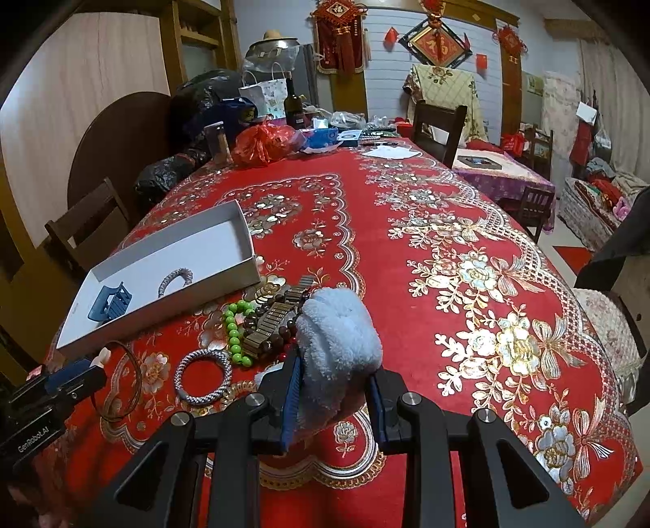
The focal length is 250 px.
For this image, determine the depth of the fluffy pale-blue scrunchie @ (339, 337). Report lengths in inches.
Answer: 3.7in
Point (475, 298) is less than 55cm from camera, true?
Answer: yes
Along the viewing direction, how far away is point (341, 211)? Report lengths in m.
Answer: 0.385m
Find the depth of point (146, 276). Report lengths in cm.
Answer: 32.8cm
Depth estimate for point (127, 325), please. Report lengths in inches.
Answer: 9.0in
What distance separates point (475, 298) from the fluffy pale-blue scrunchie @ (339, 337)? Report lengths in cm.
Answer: 19.6cm
